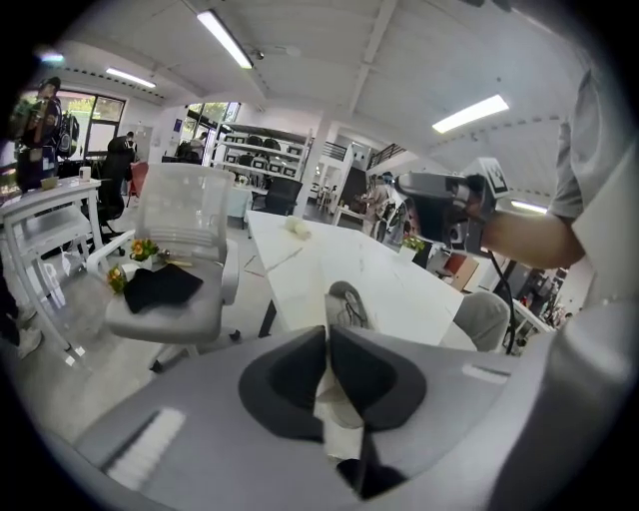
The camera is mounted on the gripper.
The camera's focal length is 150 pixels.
<question>Which one is farther, camera-wise: the office chair at [185, 245] or the spot at [373, 132]?</question>
<answer>The spot at [373, 132] is the more distant one.</answer>
<question>Estimate depth: the spot at [319, 126].</question>
<answer>104.7 in, roughly.</answer>
<question>Please estimate how far the spot at [440, 273] lies from the office chair at [185, 245].</question>
<answer>It's about 80.8 in.</answer>
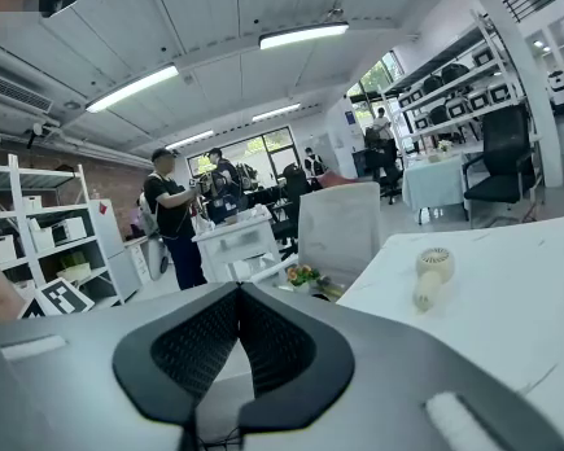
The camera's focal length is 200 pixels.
<question>Which one is farther, camera-wise: the spot at [278, 195] or the spot at [192, 40]?</question>
<answer>The spot at [278, 195] is the more distant one.</answer>
<question>Estimate depth: the spot at [78, 274].</question>
<answer>56.8 in, roughly.</answer>
<question>Please estimate how far the spot at [166, 27] lies from the spot at [217, 52].</question>
<answer>It's about 27.9 in.</answer>
